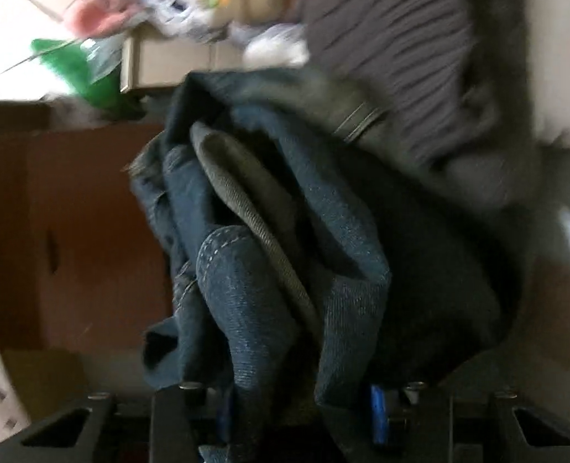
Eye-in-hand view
the spot at pixel (15, 314) or the spot at pixel (61, 71) nearer camera ... The spot at pixel (15, 314).
distant one of the spot at pixel (559, 8), the spot at pixel (155, 269) ... The spot at pixel (155, 269).
the spot at pixel (556, 167) vs the spot at pixel (42, 13) nearer ... The spot at pixel (556, 167).
